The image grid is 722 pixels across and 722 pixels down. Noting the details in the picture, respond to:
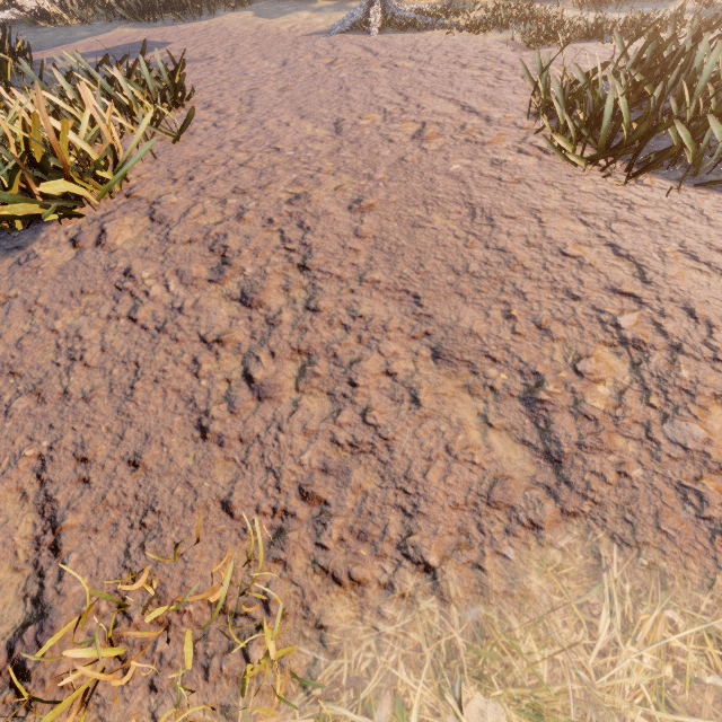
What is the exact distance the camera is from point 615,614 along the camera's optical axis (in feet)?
5.59

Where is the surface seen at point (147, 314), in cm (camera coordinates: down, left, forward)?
(-39, 179, 302)

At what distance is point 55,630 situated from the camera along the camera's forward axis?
1.84m

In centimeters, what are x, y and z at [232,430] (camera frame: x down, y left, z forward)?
(47, 86, 243)

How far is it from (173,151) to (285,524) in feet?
17.1

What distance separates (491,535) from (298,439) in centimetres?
126

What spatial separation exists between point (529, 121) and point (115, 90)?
6.36m

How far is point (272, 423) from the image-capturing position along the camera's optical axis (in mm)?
2436

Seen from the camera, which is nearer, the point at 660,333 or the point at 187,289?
the point at 660,333

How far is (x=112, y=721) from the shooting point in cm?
162

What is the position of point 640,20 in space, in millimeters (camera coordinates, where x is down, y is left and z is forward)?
(-7188, -5900, 7629)

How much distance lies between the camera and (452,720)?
154cm

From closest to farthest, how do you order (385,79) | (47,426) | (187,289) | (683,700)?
(683,700) → (47,426) → (187,289) → (385,79)

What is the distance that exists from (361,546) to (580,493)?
1255mm

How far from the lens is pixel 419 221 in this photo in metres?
3.47

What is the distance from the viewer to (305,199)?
3.83m

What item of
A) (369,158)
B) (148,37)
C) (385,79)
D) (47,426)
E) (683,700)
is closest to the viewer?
(683,700)

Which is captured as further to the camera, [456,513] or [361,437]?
[361,437]

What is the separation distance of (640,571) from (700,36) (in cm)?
770

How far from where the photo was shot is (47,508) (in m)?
2.21

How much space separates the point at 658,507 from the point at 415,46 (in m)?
10.5

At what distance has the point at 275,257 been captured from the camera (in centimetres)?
330
